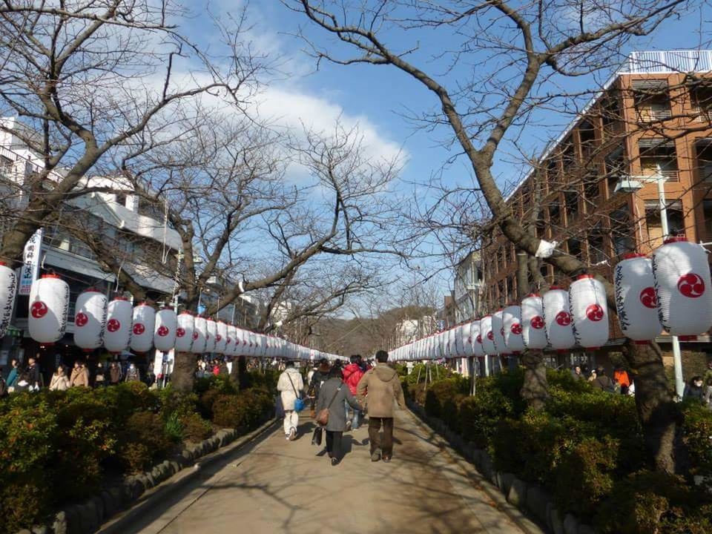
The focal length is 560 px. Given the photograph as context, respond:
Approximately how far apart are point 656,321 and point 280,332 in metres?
36.3

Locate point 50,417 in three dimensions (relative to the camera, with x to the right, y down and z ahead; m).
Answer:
(-3.05, 1.50, 5.56)

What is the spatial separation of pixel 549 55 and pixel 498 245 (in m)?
11.8

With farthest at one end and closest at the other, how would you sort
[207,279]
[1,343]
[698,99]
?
1. [1,343]
2. [207,279]
3. [698,99]

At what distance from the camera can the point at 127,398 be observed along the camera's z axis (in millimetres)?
8648

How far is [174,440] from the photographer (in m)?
9.55

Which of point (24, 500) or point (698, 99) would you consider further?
point (698, 99)

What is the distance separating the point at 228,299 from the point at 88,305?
7.41 metres

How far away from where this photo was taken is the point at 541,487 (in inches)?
266

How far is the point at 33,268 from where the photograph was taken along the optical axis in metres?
24.1

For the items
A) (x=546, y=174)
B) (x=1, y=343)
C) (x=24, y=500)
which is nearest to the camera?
(x=24, y=500)

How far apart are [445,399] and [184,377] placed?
649 cm

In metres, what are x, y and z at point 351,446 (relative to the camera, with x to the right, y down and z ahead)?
(-0.09, 3.99, 12.41)

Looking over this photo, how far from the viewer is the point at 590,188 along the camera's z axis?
10.9 meters

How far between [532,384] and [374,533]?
5117 mm

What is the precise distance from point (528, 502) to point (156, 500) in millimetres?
4713

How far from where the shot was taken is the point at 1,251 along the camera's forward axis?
281 inches

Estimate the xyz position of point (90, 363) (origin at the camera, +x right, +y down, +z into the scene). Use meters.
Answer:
(-15.37, 5.59, 32.19)

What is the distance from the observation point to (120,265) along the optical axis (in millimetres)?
11109

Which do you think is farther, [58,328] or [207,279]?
[207,279]

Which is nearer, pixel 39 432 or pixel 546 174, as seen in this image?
pixel 39 432

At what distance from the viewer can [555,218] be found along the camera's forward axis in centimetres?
1659

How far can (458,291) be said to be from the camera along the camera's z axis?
30.5 m
